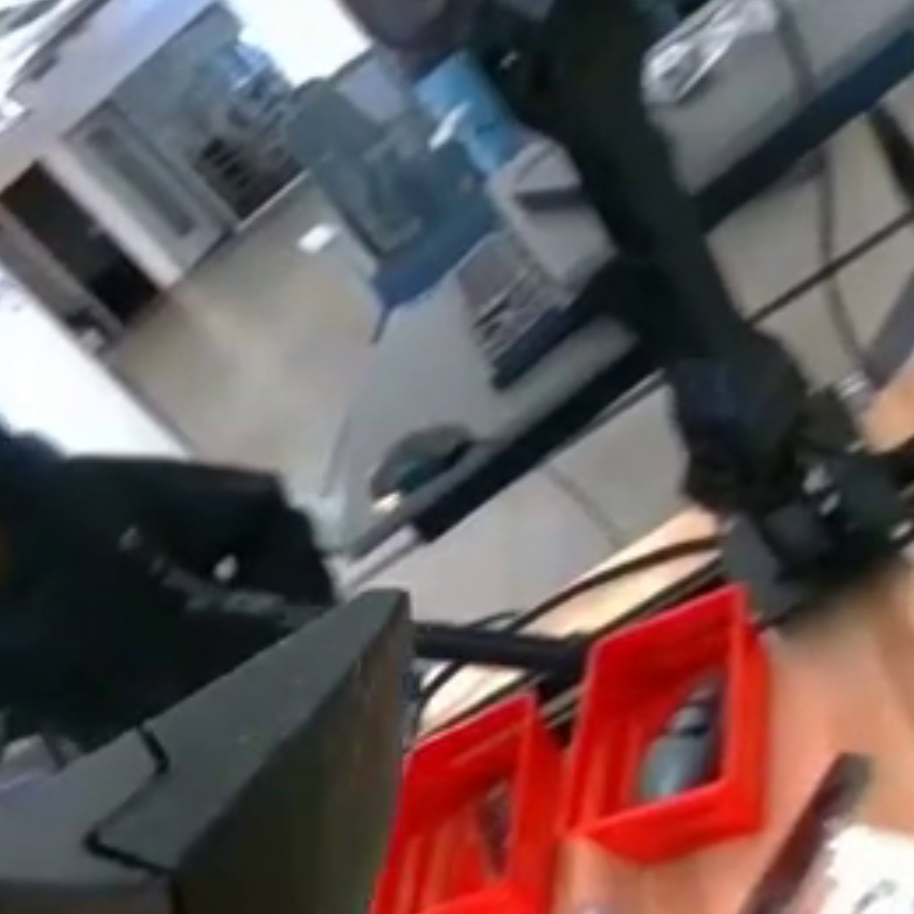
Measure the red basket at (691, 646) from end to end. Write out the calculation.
True span ≈ 15.4 cm
Endpoints: (662, 861), (676, 609)
Span in the image = √((676 − 662)² + (861 − 609)²) = 252 px
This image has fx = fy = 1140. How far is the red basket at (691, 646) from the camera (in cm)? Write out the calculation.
Distance from the camera = focal length × true span / span in the image = 1140 × 15.4 / 252 = 69.7 cm
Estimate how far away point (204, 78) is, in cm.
441.9
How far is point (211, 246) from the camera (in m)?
4.600
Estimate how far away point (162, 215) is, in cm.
450.3
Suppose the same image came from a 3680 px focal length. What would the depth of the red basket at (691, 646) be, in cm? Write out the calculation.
Distance from the camera = focal length × true span / span in the image = 3680 × 15.4 / 252 = 224.9 cm
